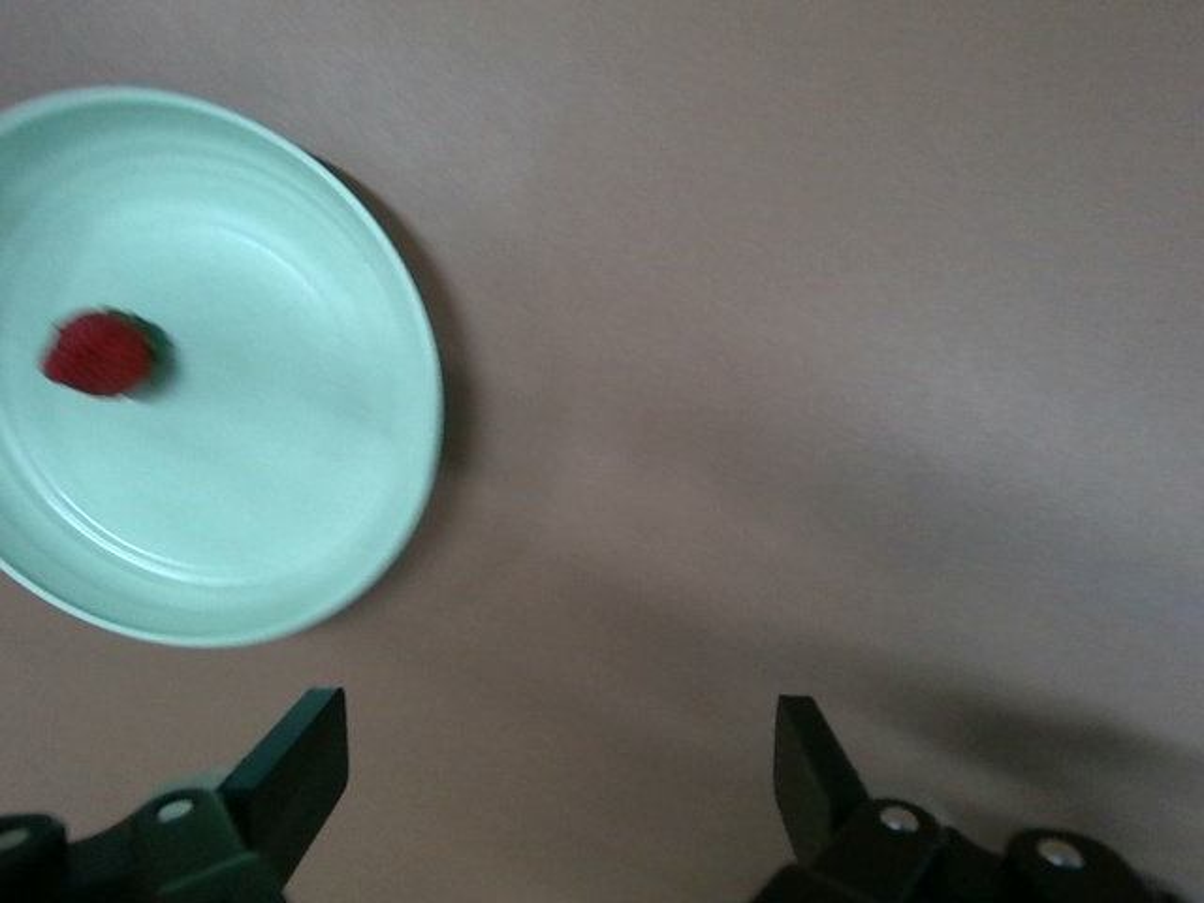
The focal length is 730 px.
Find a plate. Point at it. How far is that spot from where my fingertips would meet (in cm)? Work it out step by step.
Where the fingertips would meet: pixel (562, 735), depth: about 16.4 cm
Plate: pixel (358, 471), depth: about 28.2 cm
Forward = object depth - fingertip depth = 28.2 - 16.4 = 11.8 cm
Right of the fingertips: about -8.6 cm
Down from the fingertips: about -5.8 cm
Total distance = sqrt(forward^2 + right^2 + down^2) = sqrt(11.8^2 + (-8.6)^2 + (-5.8)^2) = 15.7 cm
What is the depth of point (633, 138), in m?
0.26
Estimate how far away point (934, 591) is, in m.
0.30
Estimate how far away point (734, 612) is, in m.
0.30
